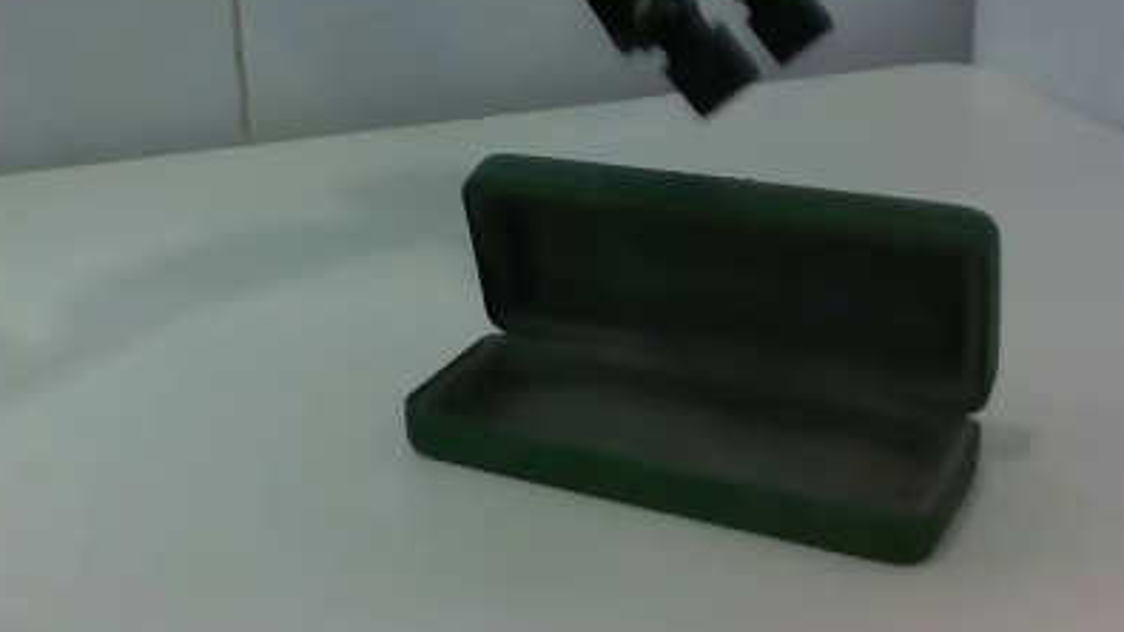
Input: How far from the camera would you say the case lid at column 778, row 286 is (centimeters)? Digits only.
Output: 52.8
